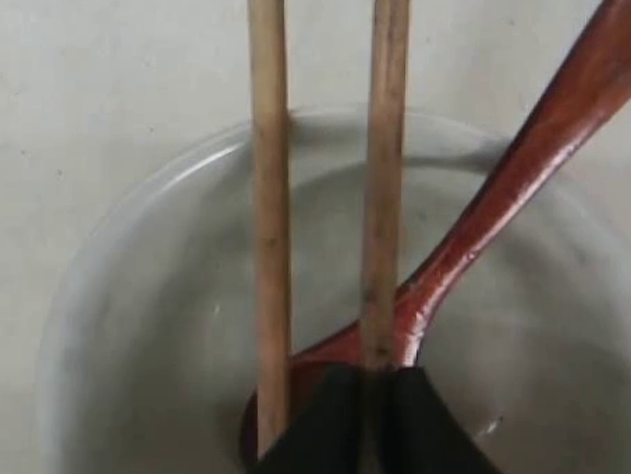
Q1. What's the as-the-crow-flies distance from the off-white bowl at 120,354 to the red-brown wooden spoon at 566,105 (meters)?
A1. 0.105 m

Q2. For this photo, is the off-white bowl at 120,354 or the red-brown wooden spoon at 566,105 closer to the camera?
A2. the red-brown wooden spoon

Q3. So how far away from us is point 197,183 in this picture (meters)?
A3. 0.137 m

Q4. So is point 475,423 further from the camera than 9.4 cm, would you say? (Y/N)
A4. Y

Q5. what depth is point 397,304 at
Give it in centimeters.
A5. 14.8 cm

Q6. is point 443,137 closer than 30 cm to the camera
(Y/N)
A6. Y

